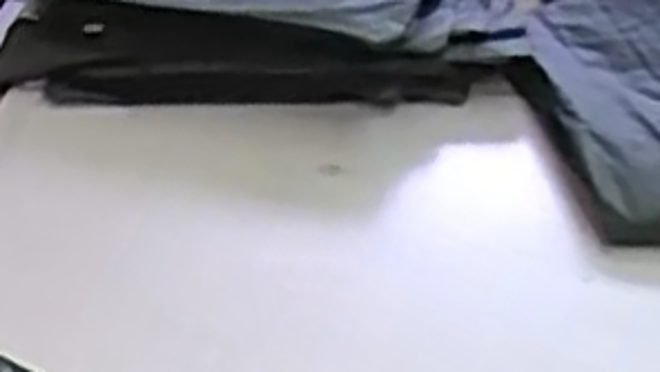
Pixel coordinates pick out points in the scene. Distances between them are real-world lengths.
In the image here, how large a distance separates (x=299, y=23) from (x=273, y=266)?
0.20 m

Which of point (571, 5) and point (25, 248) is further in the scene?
point (571, 5)

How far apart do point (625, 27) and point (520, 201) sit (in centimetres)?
18.5

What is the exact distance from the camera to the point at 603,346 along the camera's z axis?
0.69 m

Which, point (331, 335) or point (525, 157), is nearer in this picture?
point (331, 335)

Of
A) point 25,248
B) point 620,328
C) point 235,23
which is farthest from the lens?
point 235,23

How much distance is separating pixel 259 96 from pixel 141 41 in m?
0.09

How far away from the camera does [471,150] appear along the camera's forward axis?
0.86 meters

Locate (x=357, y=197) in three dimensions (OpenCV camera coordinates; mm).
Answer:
(17, 7, 831)

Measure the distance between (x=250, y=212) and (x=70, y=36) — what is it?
0.668ft

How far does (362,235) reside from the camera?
2.649 feet

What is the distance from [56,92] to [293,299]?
26.6cm

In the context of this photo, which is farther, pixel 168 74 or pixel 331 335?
pixel 168 74

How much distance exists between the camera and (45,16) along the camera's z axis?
947mm

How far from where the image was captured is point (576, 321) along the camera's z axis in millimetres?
715

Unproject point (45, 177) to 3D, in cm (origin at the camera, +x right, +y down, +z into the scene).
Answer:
(-18.7, -0.6, 85.2)

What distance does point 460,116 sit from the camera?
89.5 centimetres

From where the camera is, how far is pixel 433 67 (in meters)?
0.91

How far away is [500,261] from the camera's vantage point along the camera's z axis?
30.20 inches

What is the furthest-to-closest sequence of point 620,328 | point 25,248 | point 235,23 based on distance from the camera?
point 235,23, point 25,248, point 620,328

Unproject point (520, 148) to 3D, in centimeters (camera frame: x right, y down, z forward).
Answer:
(12.2, -2.4, 85.6)

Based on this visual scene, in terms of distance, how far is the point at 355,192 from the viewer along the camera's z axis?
32.86 inches

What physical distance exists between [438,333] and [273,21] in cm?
28.4
